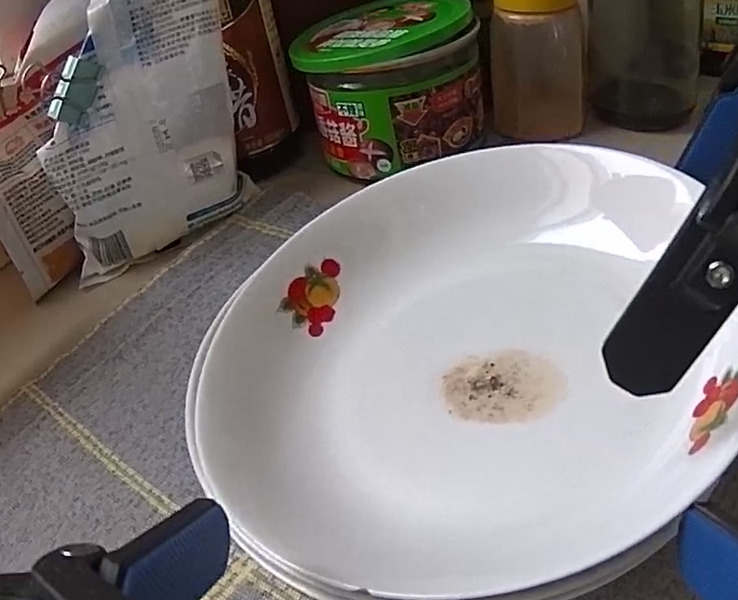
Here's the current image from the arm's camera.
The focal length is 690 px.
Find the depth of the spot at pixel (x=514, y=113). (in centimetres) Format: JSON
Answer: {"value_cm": 38.5}
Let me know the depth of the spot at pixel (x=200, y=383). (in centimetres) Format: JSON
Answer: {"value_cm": 21.7}
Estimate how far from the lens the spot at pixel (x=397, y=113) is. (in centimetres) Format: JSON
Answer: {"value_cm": 34.6}
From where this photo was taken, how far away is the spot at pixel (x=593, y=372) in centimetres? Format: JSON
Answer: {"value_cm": 22.2}
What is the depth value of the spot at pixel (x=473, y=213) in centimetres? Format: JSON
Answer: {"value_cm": 27.1}
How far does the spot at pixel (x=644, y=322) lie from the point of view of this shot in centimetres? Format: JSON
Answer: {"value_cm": 12.9}
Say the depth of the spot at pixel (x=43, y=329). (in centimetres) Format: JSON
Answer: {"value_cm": 34.3}
